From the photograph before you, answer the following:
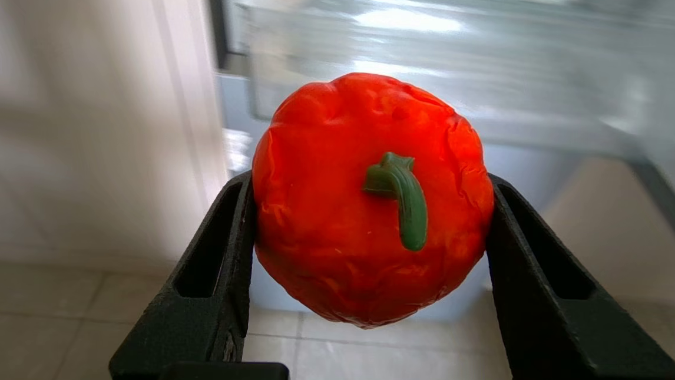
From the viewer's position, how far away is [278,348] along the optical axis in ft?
3.48

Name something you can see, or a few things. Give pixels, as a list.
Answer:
- green stem [406,204]
- orange-red fruit [323,217]

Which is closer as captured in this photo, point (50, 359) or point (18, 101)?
point (18, 101)

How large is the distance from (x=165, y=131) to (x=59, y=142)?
231mm

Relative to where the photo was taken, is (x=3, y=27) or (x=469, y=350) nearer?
(x=3, y=27)

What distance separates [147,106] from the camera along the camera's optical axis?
2.350 ft

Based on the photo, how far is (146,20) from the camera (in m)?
0.60

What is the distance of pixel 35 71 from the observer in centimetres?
66.0

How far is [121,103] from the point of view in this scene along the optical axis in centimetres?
70.9

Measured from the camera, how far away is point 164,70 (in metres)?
0.66

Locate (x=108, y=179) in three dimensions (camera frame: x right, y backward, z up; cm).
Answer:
(-52.5, -86.5, 2.3)

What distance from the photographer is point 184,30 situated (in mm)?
610

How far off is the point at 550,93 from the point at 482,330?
896 millimetres

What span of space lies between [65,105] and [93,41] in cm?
16.7

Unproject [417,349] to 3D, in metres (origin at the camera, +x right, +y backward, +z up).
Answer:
(0.231, -1.098, -0.462)

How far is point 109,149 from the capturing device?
0.79 meters

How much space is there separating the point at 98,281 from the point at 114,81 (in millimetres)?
730
